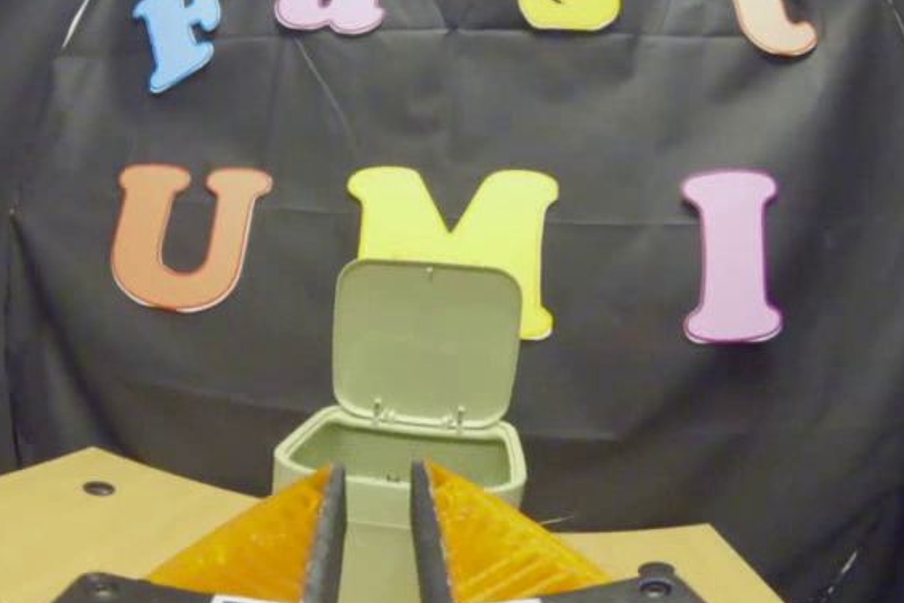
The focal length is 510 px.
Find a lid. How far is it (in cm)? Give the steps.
Position in the image: (427, 316)
Edges: (334, 339), (516, 349)
Span in pixels = √((516 - 334)² + (349 - 339)²) = 182 px
Real span ≈ 19.2 cm
Depth = focal length × real span / span in pixels = 510 × 19.2 / 182 = 53.8 cm
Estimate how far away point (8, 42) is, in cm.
81.4
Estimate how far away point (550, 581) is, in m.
0.070
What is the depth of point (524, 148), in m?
0.822
